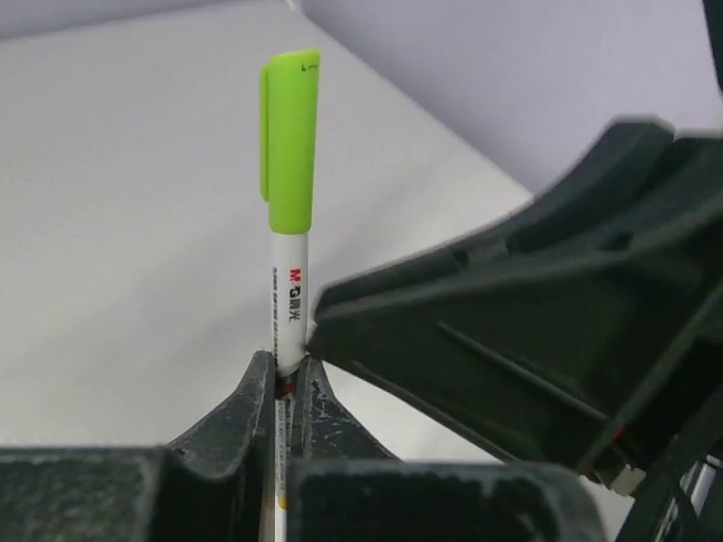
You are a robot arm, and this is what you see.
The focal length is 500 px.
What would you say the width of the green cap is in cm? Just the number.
1.3
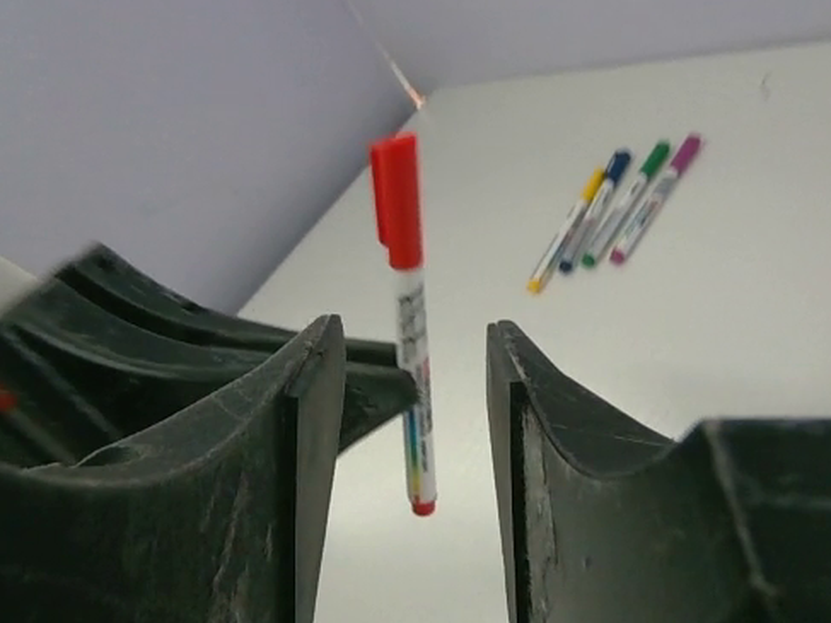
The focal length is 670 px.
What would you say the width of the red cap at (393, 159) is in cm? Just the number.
1.3
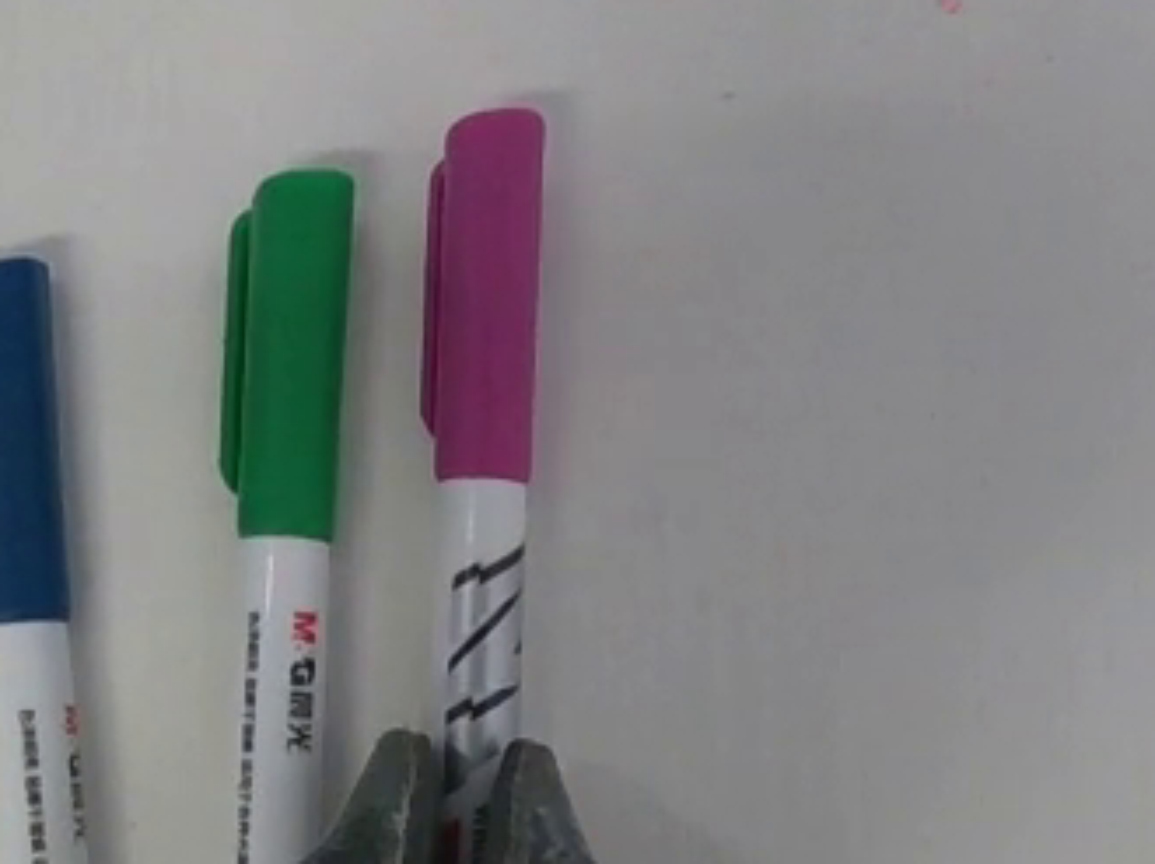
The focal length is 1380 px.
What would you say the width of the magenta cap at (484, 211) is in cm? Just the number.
1.3
